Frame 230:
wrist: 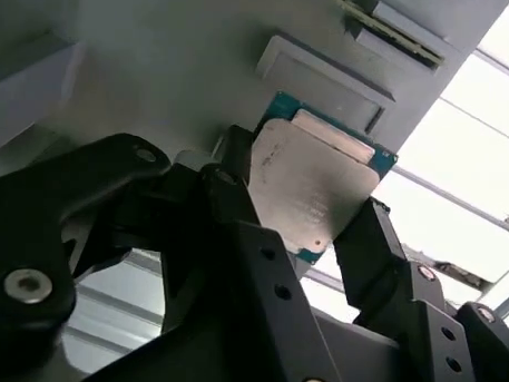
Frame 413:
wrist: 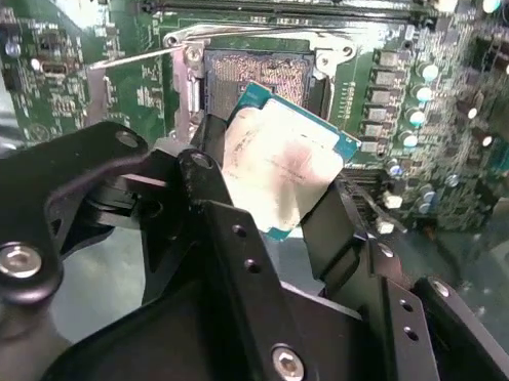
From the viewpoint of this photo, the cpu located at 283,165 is 14.7 cm away.
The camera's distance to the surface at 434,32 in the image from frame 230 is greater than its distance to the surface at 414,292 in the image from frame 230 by 6.4 cm.
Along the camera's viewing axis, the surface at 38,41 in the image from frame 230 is 17.2 cm out.
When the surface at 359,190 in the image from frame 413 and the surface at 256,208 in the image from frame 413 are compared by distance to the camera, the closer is the surface at 256,208 in the image from frame 413.
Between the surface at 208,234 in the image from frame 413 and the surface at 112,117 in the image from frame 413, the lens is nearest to the surface at 208,234 in the image from frame 413.
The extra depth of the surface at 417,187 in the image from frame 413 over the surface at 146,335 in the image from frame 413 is 20.3 cm.
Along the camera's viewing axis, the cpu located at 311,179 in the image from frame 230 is 14.6 cm out.
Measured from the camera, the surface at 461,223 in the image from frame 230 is 22.2 cm away.
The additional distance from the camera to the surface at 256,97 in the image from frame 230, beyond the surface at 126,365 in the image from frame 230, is 12.6 cm.
